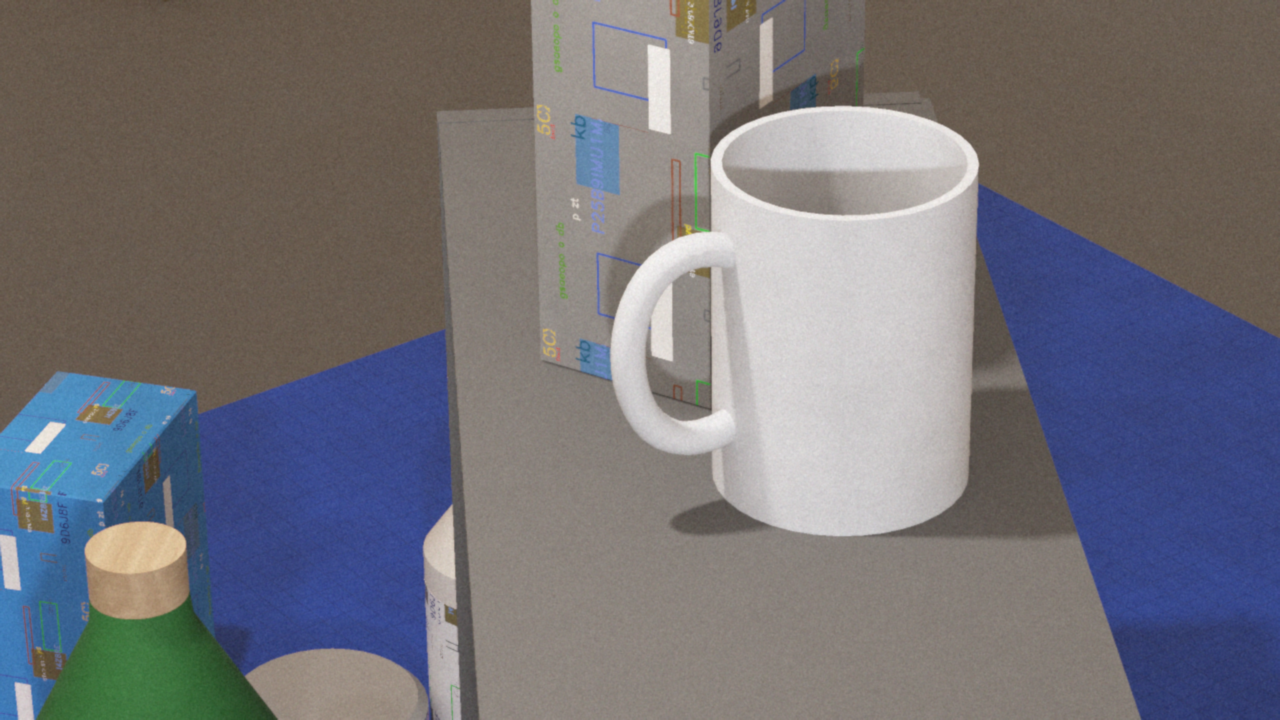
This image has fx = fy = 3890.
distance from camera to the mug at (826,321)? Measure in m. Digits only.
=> 1.10
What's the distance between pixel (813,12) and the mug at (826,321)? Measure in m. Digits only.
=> 0.13
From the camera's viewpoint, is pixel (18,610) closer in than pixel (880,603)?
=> No.
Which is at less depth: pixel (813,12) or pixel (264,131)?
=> pixel (813,12)
